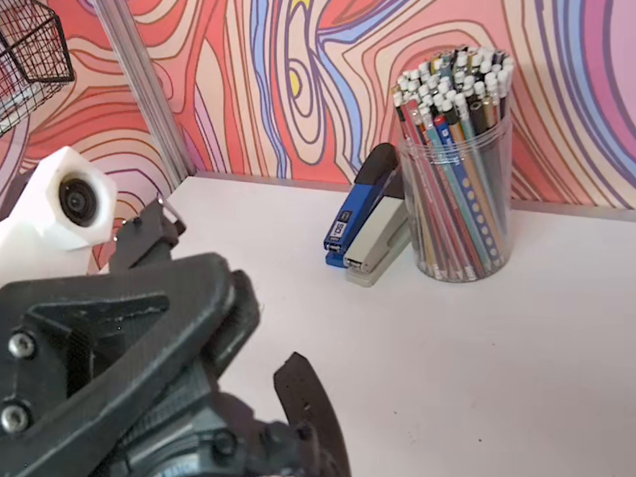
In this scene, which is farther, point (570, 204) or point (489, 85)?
point (570, 204)

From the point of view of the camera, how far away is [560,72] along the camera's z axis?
1.816ft

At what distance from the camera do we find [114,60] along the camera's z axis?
745mm

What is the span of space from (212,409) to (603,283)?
19.13 inches

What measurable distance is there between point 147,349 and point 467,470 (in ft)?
1.192

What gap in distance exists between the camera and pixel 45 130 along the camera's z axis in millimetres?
654

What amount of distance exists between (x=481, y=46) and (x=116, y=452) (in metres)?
0.544

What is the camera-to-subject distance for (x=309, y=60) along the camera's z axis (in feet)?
2.153

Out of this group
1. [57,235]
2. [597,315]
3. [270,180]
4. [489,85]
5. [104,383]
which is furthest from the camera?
[270,180]

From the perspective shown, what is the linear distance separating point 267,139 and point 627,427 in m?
0.528

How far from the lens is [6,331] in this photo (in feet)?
0.399

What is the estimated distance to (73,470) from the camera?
104mm

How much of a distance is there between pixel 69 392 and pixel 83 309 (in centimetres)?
2.5

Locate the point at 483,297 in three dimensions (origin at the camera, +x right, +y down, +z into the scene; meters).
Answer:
(0.146, 0.056, 0.532)

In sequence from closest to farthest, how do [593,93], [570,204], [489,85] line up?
[489,85] → [593,93] → [570,204]

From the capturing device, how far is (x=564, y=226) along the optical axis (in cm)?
58.1

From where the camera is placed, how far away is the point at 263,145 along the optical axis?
781 mm

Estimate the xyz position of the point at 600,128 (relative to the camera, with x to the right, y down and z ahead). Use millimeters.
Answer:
(246, -91, 570)

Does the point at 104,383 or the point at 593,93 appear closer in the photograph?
the point at 104,383

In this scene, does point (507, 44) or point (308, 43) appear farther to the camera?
point (308, 43)

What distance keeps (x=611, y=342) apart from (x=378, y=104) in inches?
13.10

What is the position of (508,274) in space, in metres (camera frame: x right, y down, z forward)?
(0.170, 0.036, 0.547)

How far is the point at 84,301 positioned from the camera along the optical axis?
0.125 meters
